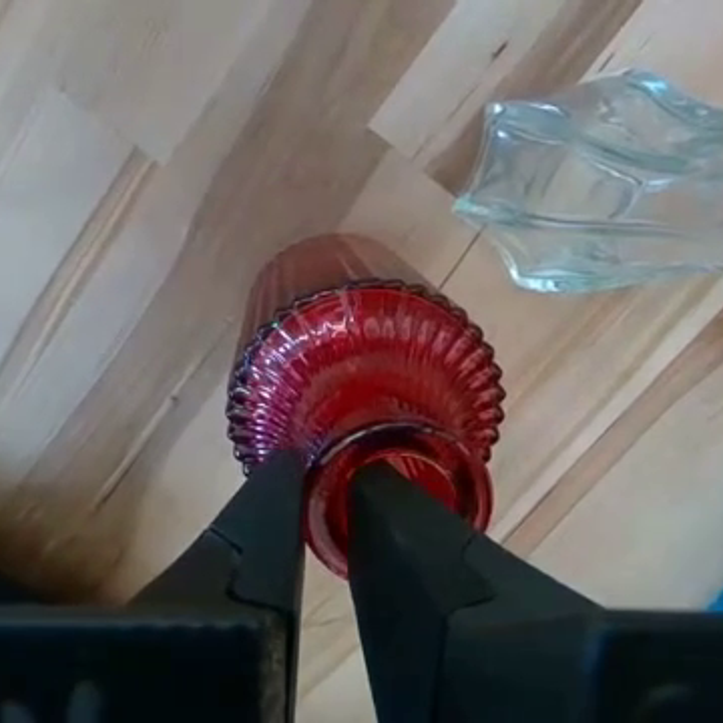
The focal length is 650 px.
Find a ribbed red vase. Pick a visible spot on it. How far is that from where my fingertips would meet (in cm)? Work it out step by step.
Where the fingertips would meet: pixel (331, 481), depth ≈ 11.0 cm
Ribbed red vase: pixel (368, 388), depth ≈ 11.4 cm
Ahead = object depth - fingertip depth = 11.4 - 11.0 = 0.4 cm
Right of the fingertips ≈ 0.7 cm
Down from the fingertips ≈ -1.5 cm
Straight-line distance = √(ahead² + right² + down²) = √(0.4² + 0.7² + (-1.5)²) = 1.7 cm
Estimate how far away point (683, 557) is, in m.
0.245
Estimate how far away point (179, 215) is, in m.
0.212
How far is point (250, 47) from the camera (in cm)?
19.6
